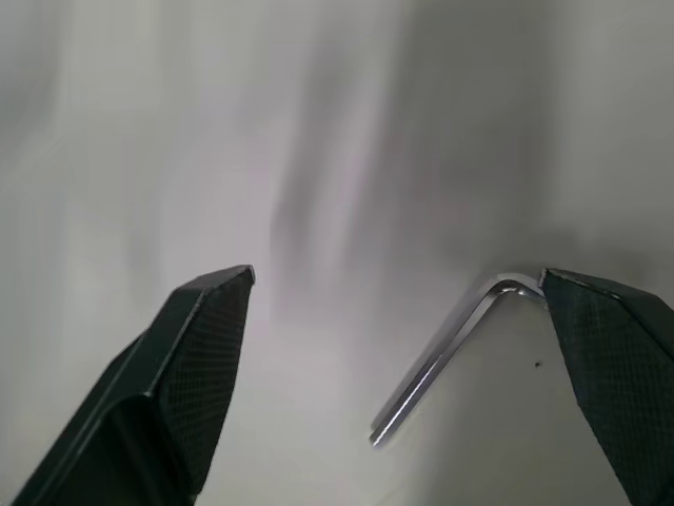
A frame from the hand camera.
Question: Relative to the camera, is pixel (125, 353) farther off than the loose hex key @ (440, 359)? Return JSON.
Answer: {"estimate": false}

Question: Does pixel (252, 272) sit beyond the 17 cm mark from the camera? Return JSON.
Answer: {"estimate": false}

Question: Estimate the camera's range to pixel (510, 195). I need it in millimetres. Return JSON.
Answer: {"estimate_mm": 112}

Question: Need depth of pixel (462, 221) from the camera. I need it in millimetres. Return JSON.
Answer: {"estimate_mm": 119}

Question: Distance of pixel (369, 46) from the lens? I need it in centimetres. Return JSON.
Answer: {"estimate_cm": 13.5}

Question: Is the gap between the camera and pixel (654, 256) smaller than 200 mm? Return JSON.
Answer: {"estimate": true}

